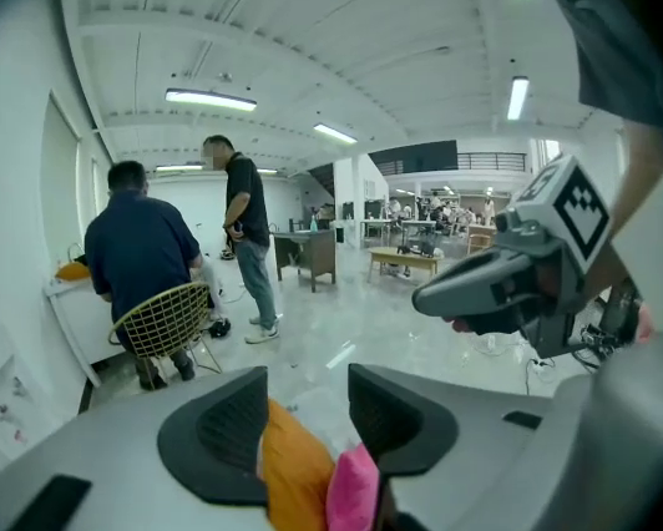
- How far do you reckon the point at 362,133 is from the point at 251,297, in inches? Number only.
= 168.1
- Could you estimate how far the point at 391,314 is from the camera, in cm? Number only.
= 177.2
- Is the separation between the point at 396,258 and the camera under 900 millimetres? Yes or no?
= No
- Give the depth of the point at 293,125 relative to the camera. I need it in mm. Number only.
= 3330
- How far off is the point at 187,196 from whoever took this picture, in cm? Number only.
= 438.2
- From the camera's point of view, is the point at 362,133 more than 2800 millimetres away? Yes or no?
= Yes
